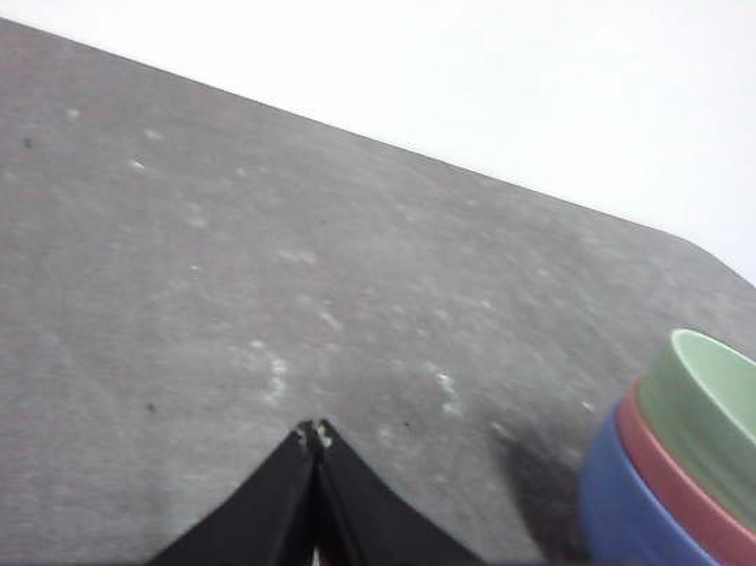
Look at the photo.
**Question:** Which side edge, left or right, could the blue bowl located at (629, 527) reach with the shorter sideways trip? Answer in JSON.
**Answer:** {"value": "right"}

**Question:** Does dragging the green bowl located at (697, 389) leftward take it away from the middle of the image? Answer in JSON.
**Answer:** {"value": "no"}

